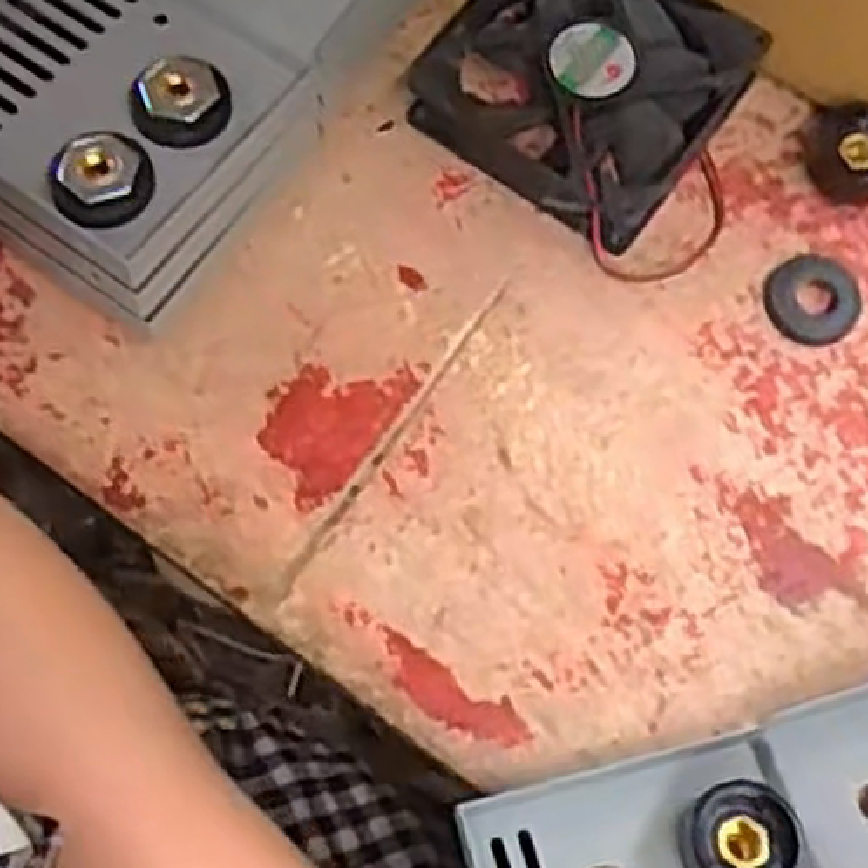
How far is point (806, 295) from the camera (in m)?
0.432
